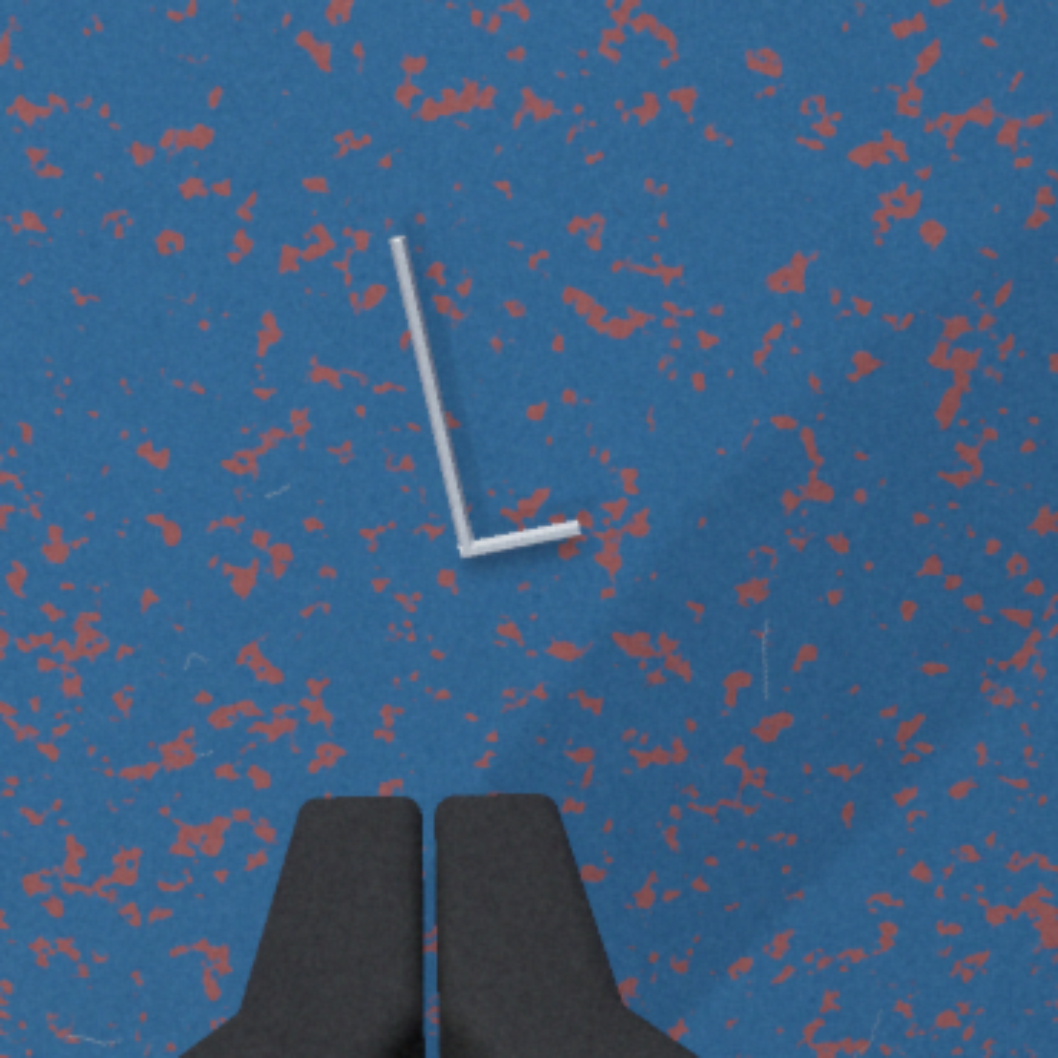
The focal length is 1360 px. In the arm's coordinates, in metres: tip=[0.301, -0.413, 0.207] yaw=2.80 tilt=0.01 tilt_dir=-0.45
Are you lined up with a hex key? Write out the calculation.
Hex key: pixel (444, 435)
Going straight down, the gripper lands at: (427, 312)
Gap right in the image ≈ 0.004 m
Gap up in the image ≈ -0.025 m
Image right, in the arm's axes = (cos(yaw), sin(yaw)) = (cos(2.80), sin(2.80)) = (-0.942, 0.335)
Image up, in the arm's axes = (-sin(yaw), cos(yaw)) = (-0.335, -0.942)
Move = gap right × image right + gap up × image up = 0.004 × (-0.942, 0.335) + (-0.025) × (-0.335, -0.942) = (0.005, 0.025) m
New position = tip + move = (0.301, -0.413) + (0.005, 0.025) = (0.306, -0.388) m
Length of the move = √(0.005² + 0.025²) = 0.025 m
Lined up (within 0.02 m)? 0.025 ≥ 0.02, so no
